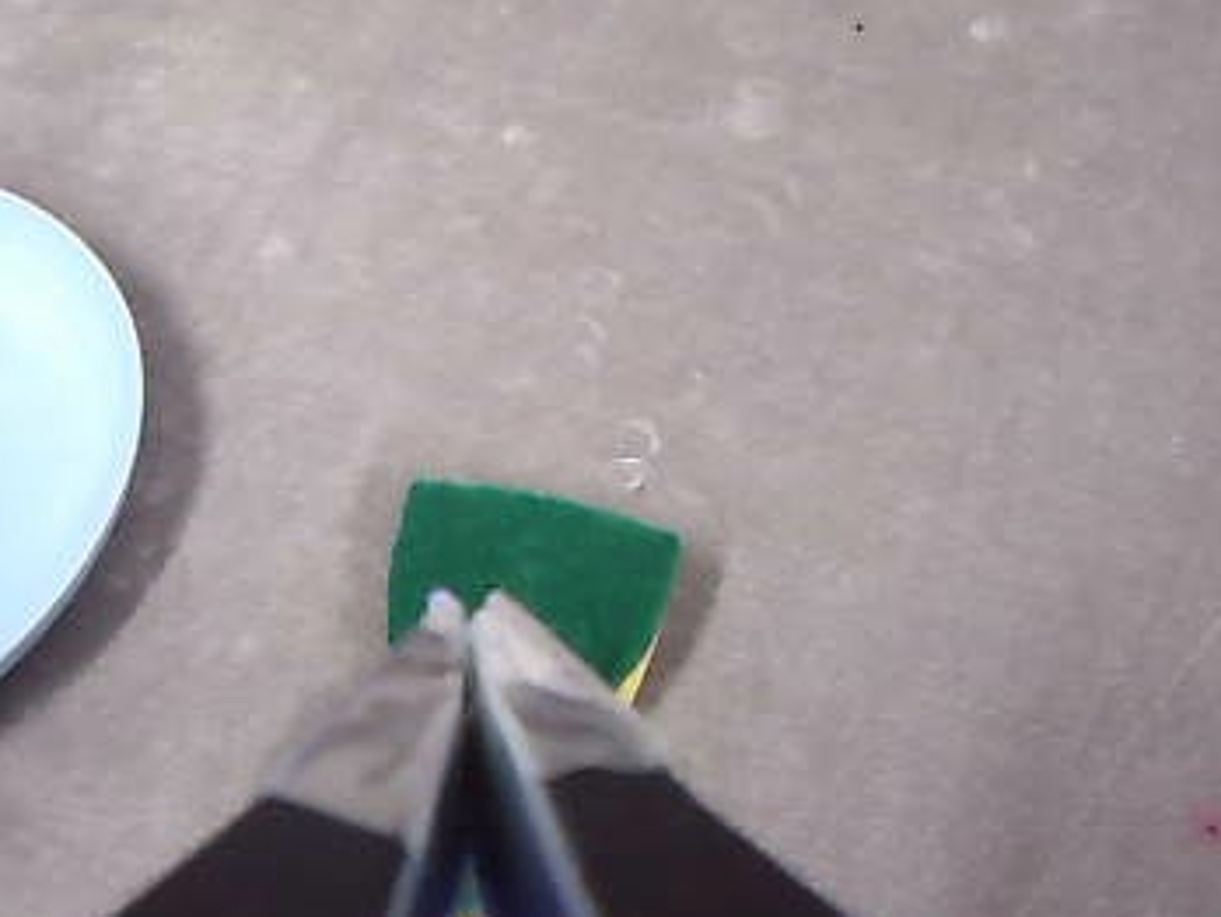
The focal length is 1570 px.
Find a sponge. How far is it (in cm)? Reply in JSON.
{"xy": [589, 568], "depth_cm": 36.4}
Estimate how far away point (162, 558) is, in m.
0.41
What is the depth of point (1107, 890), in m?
0.35
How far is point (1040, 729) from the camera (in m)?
0.37
